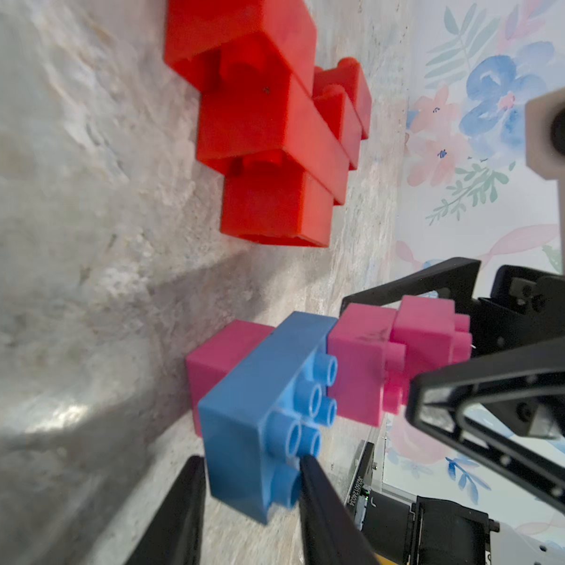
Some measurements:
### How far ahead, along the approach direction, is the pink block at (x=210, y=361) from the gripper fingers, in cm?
Approximately 1.7 cm

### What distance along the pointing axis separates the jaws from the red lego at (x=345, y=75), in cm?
Approximately 9.7 cm

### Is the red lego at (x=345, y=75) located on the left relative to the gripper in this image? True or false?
False

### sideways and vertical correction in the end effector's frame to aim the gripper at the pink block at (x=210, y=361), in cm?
Left: 1.3 cm and up: 2.3 cm

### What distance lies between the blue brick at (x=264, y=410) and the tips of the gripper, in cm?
Approximately 2.9 cm

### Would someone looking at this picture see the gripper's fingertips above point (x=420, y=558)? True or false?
True

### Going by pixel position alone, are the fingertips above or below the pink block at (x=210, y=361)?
Below

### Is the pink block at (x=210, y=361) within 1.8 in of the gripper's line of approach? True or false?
True

